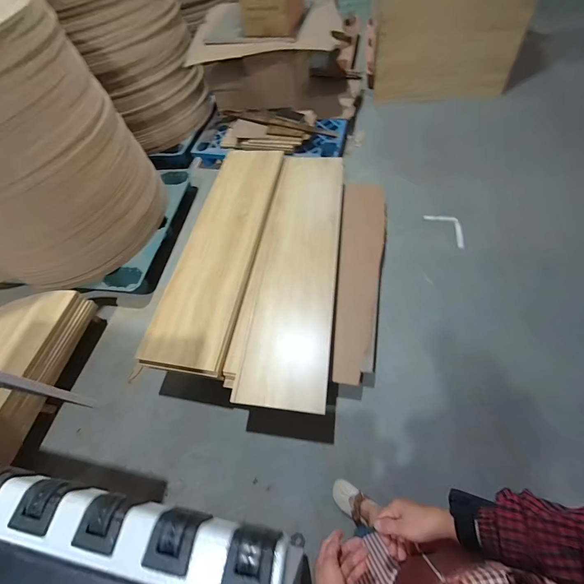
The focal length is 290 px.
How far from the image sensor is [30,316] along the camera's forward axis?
4.242 ft

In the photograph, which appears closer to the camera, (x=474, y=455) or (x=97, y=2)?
(x=474, y=455)

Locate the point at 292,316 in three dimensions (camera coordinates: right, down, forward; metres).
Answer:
(0.003, 0.105, 1.249)

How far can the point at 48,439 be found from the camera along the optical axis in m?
1.285

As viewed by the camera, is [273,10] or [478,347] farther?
[273,10]

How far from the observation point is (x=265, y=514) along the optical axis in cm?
110.0

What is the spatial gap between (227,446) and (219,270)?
76.7cm

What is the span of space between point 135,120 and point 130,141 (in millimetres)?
361

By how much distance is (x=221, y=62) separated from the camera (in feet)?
6.230

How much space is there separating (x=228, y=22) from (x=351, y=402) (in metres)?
2.271

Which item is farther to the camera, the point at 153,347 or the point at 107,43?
the point at 107,43

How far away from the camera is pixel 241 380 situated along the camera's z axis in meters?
1.137

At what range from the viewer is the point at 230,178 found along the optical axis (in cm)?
172.5

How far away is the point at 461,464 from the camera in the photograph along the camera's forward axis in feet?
3.691

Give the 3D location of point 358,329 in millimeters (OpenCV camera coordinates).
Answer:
(301, 169, 1302)

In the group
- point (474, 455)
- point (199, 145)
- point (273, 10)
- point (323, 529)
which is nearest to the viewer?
point (323, 529)

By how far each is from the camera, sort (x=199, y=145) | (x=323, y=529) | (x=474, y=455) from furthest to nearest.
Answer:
1. (x=199, y=145)
2. (x=474, y=455)
3. (x=323, y=529)

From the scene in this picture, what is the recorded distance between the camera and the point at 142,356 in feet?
3.899

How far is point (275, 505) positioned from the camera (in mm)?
1109

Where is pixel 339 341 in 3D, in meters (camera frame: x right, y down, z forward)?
(0.215, 0.224, 1.310)

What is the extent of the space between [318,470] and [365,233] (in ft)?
3.624

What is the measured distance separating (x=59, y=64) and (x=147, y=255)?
870 millimetres

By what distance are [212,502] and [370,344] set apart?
2.951ft
